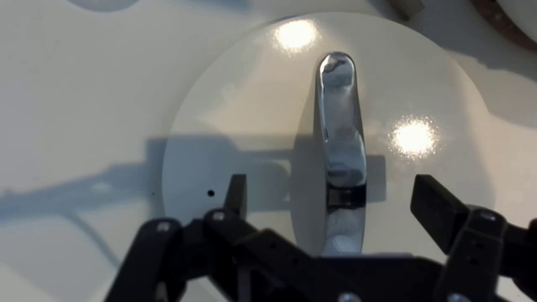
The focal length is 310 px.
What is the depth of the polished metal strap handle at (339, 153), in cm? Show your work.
Actual size ≈ 2.2 cm
Edges: (323, 154), (365, 152)
Size in pixels = √((365 - 323)² + (154 - 152)²) = 42 px
Depth = focal length · actual size / size in pixels = 310 · 2.2 / 42 = 16.2 cm
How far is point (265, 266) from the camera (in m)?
0.084
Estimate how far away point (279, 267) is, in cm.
8.2
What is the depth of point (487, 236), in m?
0.096
